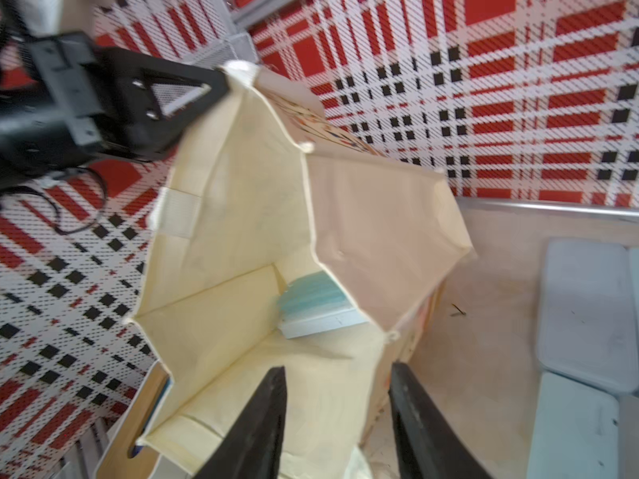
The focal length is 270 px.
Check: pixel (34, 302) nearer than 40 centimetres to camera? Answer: Nope.
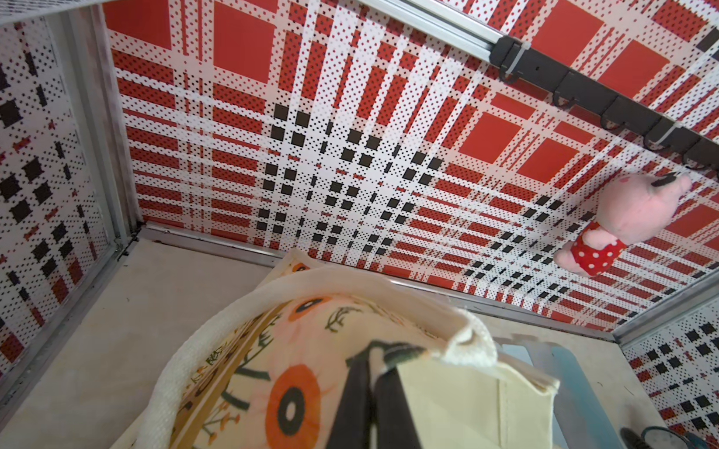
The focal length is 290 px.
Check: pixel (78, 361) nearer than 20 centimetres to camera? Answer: Nope.
